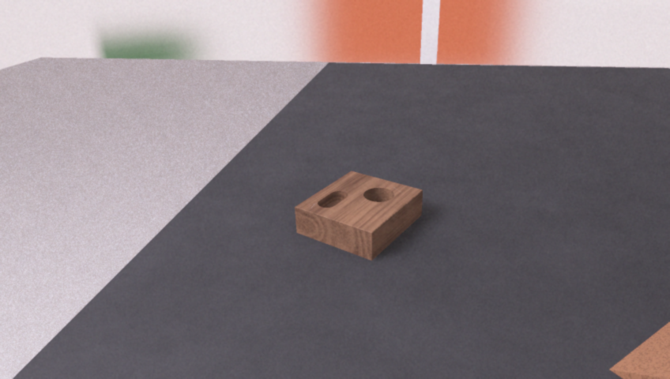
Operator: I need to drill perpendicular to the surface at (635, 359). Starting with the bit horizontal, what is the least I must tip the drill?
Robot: Roughly 58 degrees
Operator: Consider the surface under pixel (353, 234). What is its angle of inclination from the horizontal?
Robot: Roughly 90 degrees
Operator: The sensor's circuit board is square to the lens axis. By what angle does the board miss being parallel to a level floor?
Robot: Roughly 63 degrees
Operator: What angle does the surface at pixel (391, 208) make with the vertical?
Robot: Roughly 89 degrees
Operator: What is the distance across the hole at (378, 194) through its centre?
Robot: Roughly 1 inch
